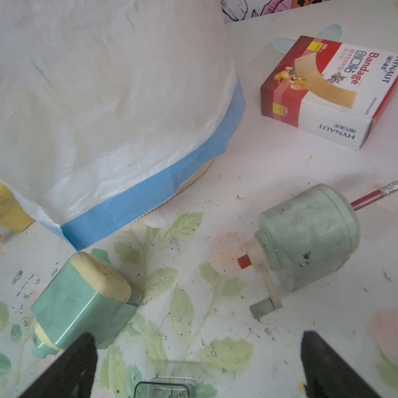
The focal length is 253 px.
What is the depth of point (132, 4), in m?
0.126
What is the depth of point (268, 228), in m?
0.192
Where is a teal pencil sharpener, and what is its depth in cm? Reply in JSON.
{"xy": [85, 303], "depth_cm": 21.1}
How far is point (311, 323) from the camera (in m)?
0.231
